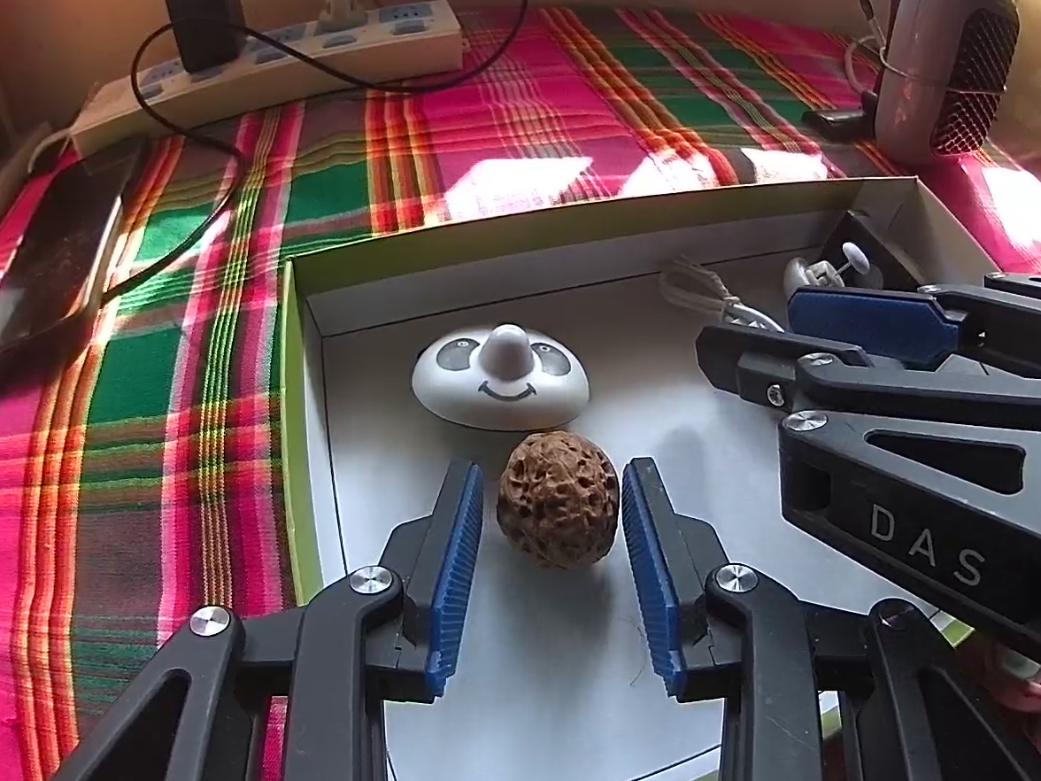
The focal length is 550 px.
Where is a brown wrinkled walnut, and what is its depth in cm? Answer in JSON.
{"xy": [557, 507], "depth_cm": 10.8}
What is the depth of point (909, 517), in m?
0.058
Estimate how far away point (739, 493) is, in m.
0.139
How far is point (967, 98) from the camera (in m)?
0.221
